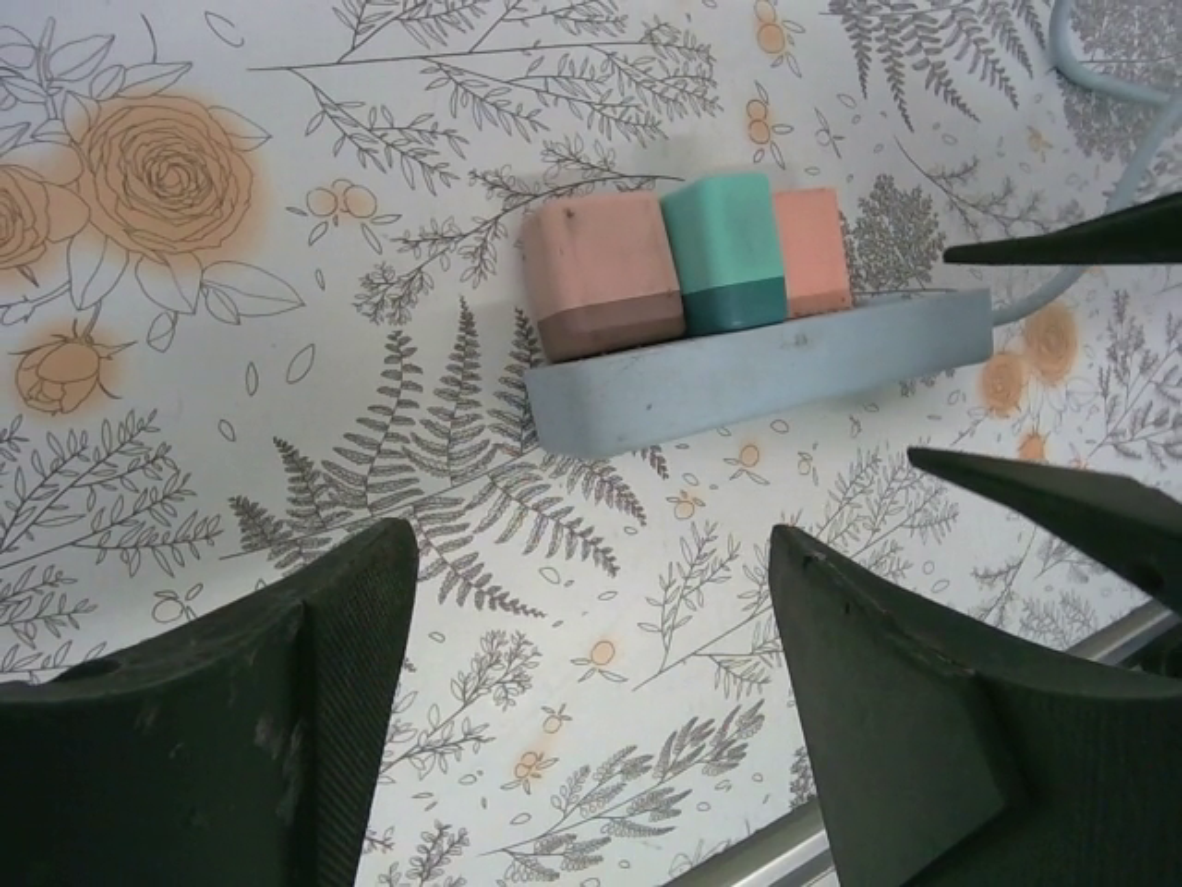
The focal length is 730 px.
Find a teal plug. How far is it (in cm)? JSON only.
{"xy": [730, 250], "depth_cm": 21.2}
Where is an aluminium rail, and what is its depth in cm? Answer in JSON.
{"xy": [1109, 638], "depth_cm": 36.5}
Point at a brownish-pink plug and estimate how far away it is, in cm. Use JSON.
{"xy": [601, 278], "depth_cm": 21.0}
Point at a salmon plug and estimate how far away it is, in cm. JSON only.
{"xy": [811, 250], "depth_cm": 24.1}
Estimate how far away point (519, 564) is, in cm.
23.0
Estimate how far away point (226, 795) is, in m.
0.07
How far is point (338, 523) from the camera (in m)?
0.21
